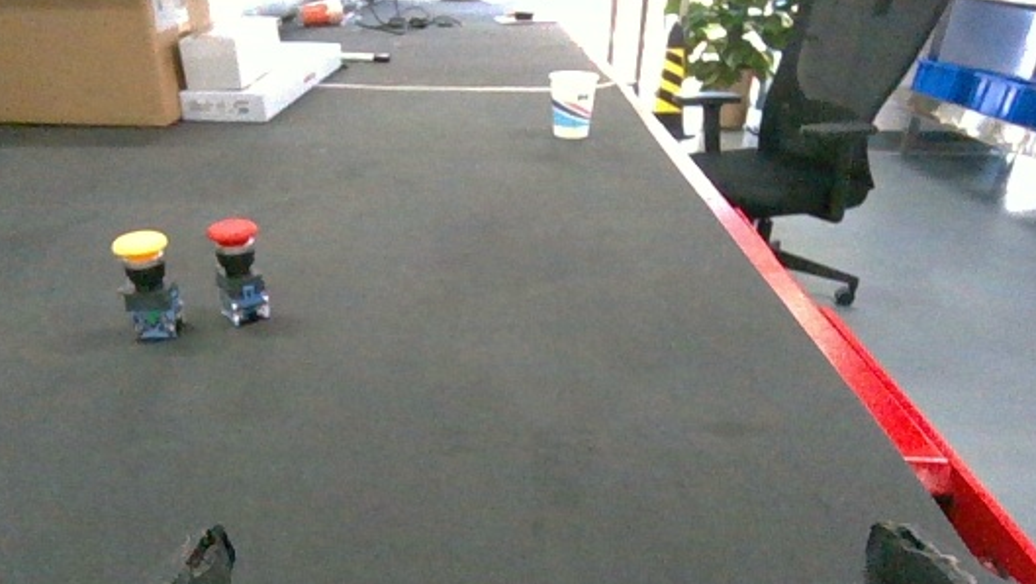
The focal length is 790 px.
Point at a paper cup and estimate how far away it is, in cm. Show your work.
Position in the image: (572, 102)
Edges: (573, 71), (573, 140)
Apparent size = 140 − 71 = 69 px
True size ≈ 9.7 cm
Depth = focal length × true size / apparent size = 790 × 9.7 / 69 = 111.1 cm
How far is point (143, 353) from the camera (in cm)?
60.3
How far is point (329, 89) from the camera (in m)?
1.498
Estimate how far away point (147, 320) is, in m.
0.612
